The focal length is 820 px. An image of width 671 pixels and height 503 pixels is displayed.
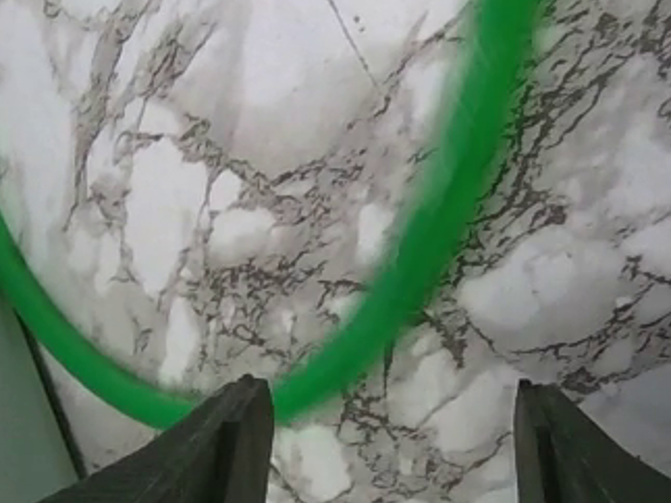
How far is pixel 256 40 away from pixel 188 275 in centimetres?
7.9

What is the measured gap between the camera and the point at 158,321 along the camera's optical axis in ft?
0.919

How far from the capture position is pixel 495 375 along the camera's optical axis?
0.567 feet

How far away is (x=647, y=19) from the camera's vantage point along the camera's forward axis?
0.454 feet

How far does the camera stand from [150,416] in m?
0.283

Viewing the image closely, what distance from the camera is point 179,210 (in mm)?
261

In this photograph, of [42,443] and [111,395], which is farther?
[42,443]

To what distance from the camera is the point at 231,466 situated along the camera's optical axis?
11.7 centimetres

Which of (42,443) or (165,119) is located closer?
(165,119)

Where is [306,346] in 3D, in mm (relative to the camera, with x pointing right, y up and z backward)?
(-8, -26, -221)

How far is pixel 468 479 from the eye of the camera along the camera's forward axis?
18.2 cm

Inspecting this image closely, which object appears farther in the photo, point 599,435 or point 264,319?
point 264,319

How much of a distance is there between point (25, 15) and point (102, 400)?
14.7cm

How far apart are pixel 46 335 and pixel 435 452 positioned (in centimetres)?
20.3

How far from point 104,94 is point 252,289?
0.097 metres

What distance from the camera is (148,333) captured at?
0.939 feet

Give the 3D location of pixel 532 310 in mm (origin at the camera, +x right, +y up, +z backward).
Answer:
(40, -12, -164)

